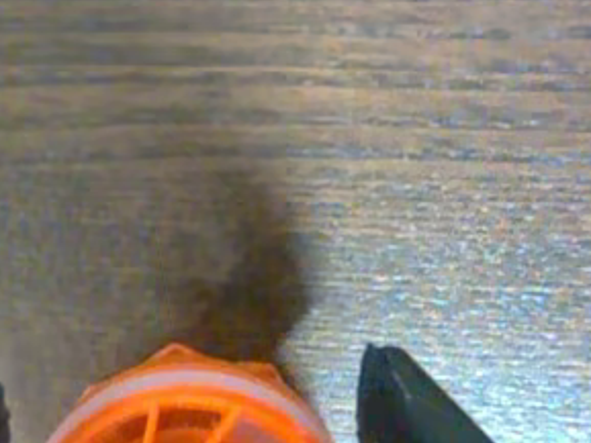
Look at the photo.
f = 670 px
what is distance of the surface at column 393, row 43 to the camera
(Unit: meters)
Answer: Approximately 0.122 meters
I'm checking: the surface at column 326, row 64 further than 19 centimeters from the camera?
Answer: No
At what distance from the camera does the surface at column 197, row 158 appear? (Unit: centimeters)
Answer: Approximately 11.9 centimeters
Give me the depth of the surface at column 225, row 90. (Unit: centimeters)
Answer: Approximately 11.9 centimeters
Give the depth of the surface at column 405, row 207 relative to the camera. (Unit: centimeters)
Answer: Approximately 12.4 centimeters
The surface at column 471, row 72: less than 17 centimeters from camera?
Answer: Yes
